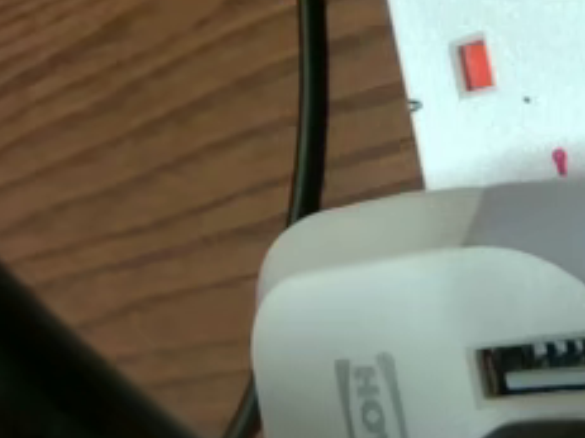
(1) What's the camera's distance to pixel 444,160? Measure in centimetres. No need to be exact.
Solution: 13 cm
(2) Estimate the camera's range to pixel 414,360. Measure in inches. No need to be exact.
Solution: 4 in
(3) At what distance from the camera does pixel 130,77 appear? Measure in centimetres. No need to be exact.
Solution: 21 cm
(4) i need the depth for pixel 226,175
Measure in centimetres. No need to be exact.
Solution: 19 cm
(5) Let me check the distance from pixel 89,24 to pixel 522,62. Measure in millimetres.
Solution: 134 mm
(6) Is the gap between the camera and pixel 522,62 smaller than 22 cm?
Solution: yes
